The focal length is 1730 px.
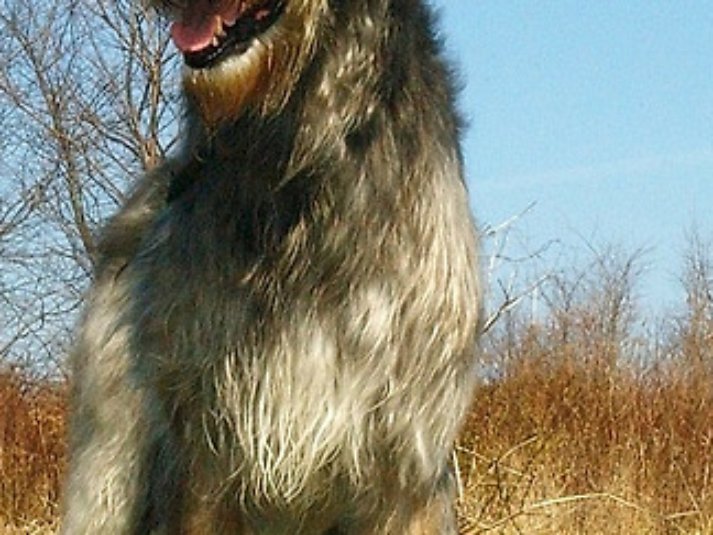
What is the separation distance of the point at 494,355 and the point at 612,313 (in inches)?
93.3

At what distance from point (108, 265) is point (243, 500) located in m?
0.86

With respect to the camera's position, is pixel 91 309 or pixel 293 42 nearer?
pixel 293 42

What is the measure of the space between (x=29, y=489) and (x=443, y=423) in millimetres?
9627

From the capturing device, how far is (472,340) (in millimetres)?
3866

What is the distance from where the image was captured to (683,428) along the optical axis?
15024 millimetres

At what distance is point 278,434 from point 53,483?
9.57 m

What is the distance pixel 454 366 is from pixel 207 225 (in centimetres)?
62

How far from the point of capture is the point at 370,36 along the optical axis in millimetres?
3681

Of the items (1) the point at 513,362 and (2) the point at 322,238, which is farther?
(1) the point at 513,362

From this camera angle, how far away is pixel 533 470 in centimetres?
1328

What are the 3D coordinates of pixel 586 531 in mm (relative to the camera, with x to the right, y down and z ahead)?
(1708, 1977, 13173)

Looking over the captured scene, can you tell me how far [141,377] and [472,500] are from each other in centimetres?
858

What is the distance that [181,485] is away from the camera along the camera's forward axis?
154 inches

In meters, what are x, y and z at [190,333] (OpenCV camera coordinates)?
(-0.37, 0.15, 3.82)

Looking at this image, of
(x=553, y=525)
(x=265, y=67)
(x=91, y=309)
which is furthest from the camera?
(x=553, y=525)

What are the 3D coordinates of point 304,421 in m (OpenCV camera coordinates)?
(-0.11, 0.33, 3.72)

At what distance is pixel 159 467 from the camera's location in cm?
406

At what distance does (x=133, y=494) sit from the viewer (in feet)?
14.5

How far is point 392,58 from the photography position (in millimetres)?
3736

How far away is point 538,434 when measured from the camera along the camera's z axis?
1347 centimetres

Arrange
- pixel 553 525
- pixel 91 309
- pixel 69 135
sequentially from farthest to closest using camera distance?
pixel 69 135
pixel 553 525
pixel 91 309
